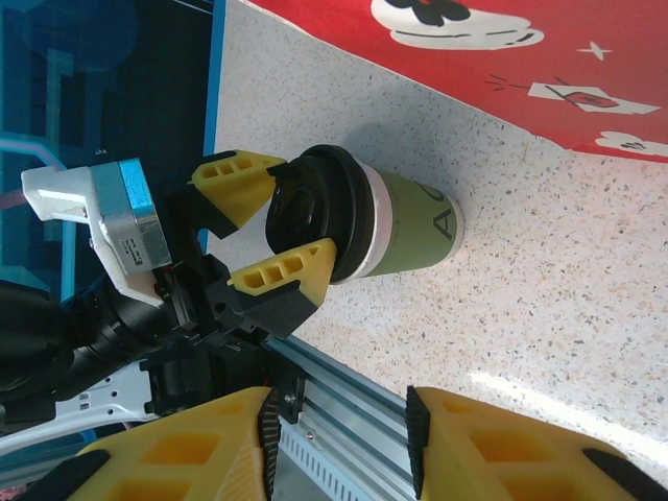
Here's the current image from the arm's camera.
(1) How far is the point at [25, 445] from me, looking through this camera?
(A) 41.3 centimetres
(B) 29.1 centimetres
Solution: A
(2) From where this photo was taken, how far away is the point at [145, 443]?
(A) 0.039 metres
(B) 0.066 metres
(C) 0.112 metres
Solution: B
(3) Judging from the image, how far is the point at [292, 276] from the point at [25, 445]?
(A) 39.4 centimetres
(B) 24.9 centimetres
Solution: A
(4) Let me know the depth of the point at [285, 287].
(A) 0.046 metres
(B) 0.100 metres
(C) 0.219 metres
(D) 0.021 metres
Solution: C
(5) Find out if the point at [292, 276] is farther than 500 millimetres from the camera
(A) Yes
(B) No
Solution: B
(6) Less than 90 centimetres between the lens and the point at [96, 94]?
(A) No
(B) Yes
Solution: B
